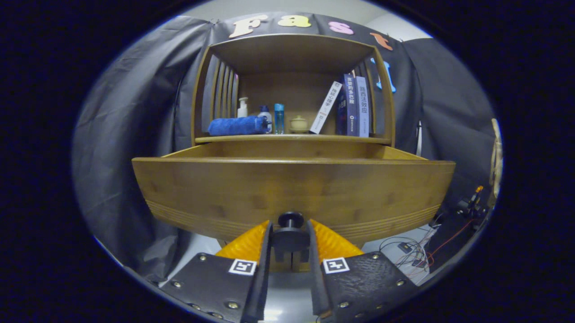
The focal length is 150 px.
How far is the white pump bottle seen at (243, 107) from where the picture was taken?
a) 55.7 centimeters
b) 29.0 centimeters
a

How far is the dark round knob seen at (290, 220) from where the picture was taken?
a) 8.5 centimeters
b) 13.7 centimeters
b

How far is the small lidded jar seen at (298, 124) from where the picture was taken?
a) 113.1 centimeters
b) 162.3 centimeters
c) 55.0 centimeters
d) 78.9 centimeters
c

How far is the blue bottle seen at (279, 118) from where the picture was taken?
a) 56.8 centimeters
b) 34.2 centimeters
a

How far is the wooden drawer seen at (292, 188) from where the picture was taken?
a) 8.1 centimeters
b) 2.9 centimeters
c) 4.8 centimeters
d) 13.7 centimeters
d

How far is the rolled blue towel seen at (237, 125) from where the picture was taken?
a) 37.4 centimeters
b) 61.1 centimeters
a

